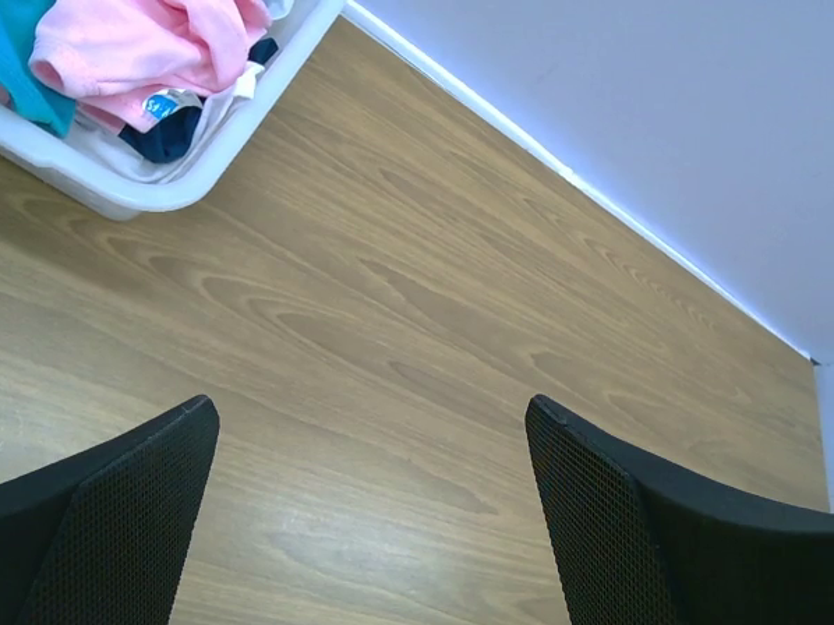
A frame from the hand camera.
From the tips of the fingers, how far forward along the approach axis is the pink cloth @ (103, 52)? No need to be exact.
18cm ahead.
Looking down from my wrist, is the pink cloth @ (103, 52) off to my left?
yes
